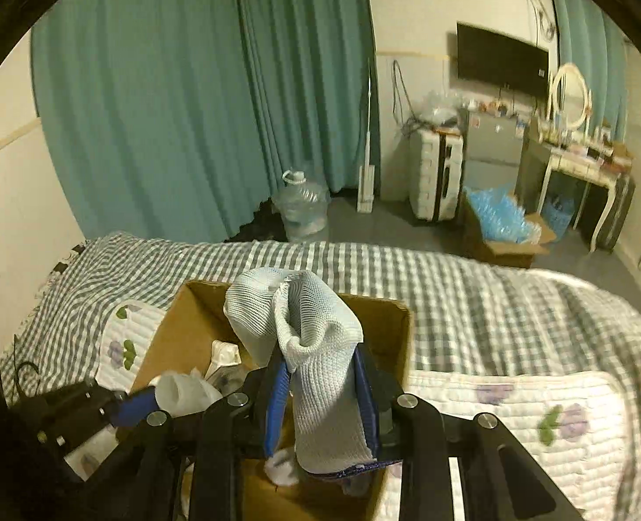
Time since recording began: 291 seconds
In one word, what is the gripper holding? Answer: Cloth
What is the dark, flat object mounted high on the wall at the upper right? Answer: A television
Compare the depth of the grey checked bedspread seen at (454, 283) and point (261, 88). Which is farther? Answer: point (261, 88)
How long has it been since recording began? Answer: 291 seconds
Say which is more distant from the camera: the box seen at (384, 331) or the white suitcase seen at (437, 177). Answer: white suitcase
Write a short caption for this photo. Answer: Robot gripper at work in a bedroom
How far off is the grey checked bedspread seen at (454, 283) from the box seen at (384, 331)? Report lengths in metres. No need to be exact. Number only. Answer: 0.20
